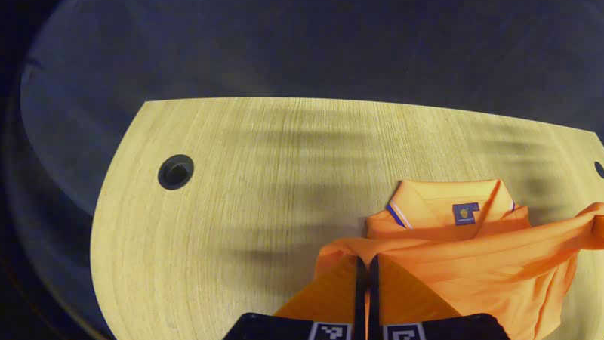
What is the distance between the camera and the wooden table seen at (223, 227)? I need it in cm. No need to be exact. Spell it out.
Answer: Twenty-six centimetres
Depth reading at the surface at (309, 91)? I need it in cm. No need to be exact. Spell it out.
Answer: Thirty-four centimetres
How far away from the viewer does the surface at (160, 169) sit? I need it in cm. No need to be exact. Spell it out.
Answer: Thirty-one centimetres
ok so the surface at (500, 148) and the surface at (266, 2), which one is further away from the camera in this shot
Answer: The surface at (500, 148)
